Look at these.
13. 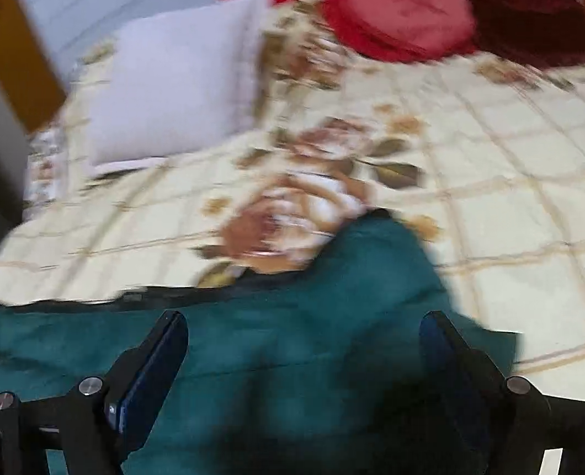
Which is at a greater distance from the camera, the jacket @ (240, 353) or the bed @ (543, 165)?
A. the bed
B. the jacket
A. the bed
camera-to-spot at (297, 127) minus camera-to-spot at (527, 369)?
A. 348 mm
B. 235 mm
A. 348 mm
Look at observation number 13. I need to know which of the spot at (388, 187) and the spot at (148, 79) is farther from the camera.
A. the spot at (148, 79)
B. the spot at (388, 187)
A. the spot at (148, 79)
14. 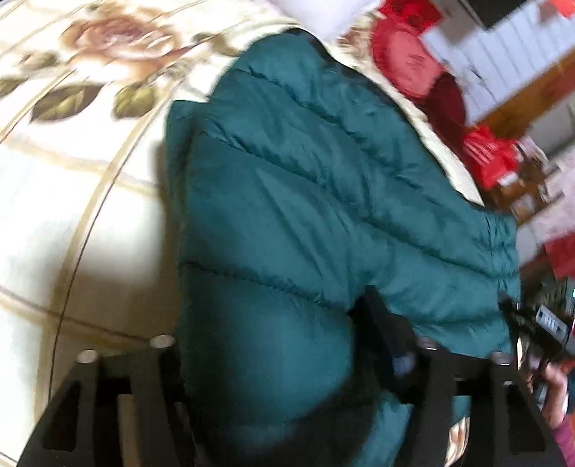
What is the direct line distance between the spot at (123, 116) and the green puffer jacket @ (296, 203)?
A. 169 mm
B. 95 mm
A. 169 mm
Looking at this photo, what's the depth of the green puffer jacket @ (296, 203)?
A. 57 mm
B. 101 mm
B. 101 mm
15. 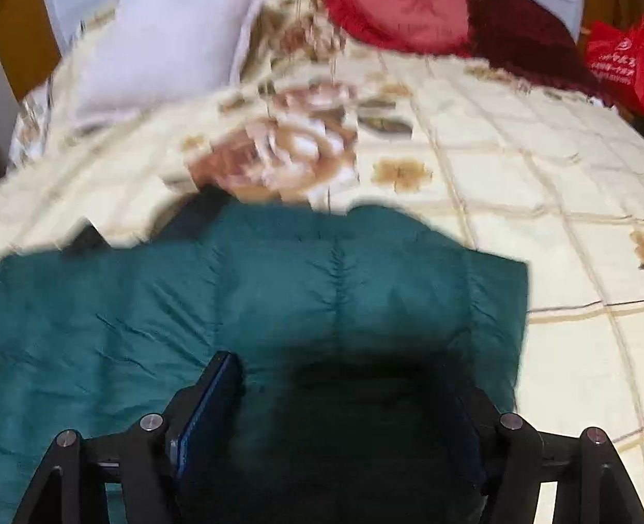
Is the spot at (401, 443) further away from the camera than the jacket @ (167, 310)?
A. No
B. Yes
A. No
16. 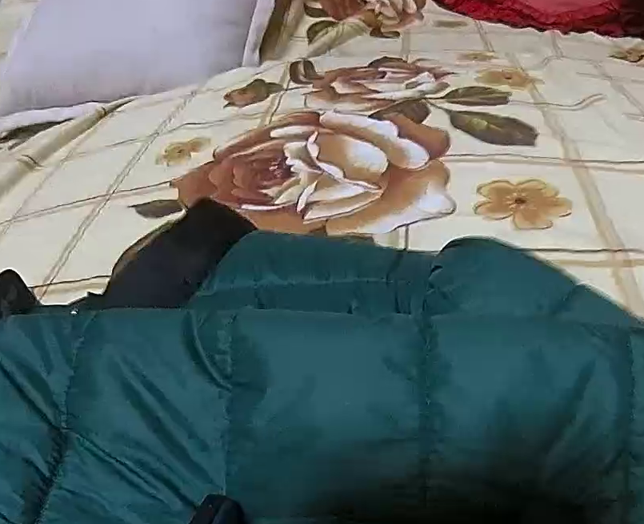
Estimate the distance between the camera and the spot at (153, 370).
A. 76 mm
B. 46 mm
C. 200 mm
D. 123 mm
D. 123 mm
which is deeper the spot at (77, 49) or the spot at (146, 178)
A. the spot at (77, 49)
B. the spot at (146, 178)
A. the spot at (77, 49)
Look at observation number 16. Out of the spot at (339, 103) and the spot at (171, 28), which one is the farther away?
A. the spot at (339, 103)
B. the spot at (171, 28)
B. the spot at (171, 28)
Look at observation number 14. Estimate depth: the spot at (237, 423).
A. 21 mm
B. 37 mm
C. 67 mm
C. 67 mm
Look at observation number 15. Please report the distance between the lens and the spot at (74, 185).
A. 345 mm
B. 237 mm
A. 345 mm
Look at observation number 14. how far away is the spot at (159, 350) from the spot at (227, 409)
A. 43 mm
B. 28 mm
B. 28 mm
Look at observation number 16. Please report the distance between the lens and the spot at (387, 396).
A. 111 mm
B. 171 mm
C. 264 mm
A. 111 mm
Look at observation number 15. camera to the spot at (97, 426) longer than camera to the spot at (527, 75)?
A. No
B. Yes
A. No
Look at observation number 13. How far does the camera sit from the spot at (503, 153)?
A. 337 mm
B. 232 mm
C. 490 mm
A. 337 mm
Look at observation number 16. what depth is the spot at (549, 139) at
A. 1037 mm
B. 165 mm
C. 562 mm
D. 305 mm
D. 305 mm
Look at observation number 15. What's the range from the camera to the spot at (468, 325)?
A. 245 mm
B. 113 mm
B. 113 mm
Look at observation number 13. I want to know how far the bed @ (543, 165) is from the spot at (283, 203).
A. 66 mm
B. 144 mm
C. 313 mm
C. 313 mm
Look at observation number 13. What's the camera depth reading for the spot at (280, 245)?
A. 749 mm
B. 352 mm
B. 352 mm
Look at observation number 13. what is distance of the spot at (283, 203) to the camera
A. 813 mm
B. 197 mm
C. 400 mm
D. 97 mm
C. 400 mm
